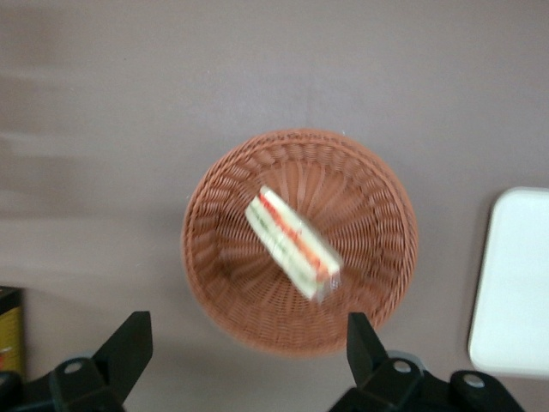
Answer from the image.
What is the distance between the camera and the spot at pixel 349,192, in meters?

Looks like 0.442 m.

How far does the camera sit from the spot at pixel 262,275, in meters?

I'd estimate 0.461 m.

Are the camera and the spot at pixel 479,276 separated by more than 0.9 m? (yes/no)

No.

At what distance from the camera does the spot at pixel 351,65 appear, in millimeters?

Close to 429 mm.

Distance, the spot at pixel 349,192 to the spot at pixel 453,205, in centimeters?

Roughly 14.7 cm.

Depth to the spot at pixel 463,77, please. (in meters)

Roughly 0.428 m.

